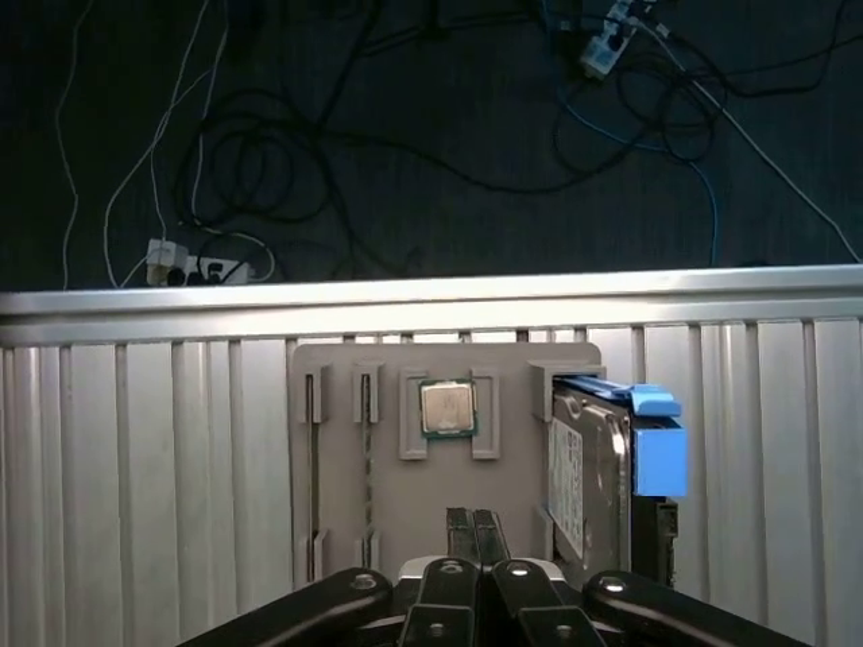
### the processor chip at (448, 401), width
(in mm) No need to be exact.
35 mm

